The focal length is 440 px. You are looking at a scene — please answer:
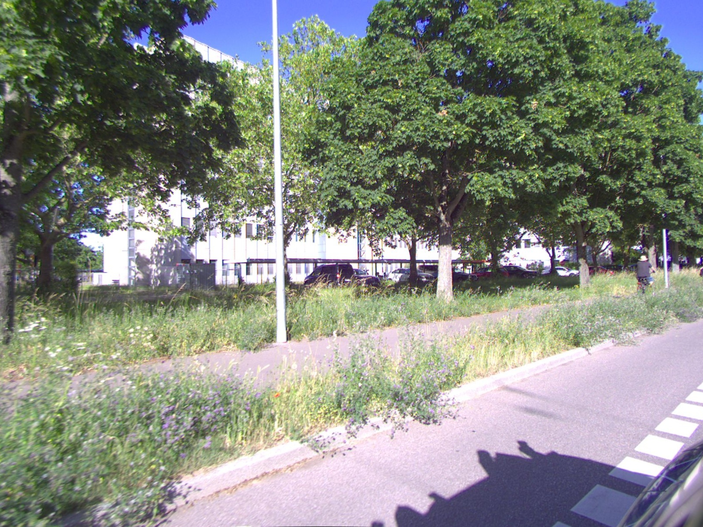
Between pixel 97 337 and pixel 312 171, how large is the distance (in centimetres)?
1403

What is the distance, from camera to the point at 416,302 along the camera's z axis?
38.6ft

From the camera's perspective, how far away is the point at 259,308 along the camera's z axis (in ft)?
30.4

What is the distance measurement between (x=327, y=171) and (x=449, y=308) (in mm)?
4902

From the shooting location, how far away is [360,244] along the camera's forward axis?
68.8m

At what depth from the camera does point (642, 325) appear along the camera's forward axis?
31.1 feet

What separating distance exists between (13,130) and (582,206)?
860 inches

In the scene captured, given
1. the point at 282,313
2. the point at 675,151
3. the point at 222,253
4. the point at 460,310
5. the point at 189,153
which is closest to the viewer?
the point at 189,153

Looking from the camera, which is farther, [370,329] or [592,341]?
[370,329]

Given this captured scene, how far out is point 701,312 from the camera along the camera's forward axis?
40.7ft

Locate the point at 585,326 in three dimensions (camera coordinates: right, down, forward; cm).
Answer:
(388, 102, 758)

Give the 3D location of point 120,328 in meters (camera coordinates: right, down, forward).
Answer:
(-4.03, 1.09, 7.33)

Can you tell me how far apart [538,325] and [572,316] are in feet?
2.80

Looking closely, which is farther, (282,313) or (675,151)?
(675,151)

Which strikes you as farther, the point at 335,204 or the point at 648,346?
the point at 335,204

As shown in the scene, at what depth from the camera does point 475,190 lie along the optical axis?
36.8 feet

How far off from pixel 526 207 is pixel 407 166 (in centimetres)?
875

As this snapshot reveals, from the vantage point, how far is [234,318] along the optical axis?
29.1 ft

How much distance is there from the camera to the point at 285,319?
8.05m

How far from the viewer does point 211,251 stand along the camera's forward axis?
49.0m

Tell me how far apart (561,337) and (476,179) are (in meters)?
4.39

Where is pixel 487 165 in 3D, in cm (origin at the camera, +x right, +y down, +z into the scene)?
(363, -254, 1195)

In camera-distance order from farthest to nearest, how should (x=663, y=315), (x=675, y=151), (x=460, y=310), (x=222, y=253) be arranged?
(x=222, y=253), (x=675, y=151), (x=460, y=310), (x=663, y=315)
